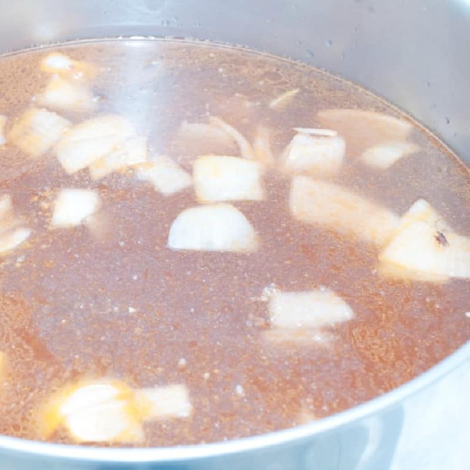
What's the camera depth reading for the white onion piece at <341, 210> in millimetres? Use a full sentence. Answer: The white onion piece at <341, 210> sits 437 mm from the camera.
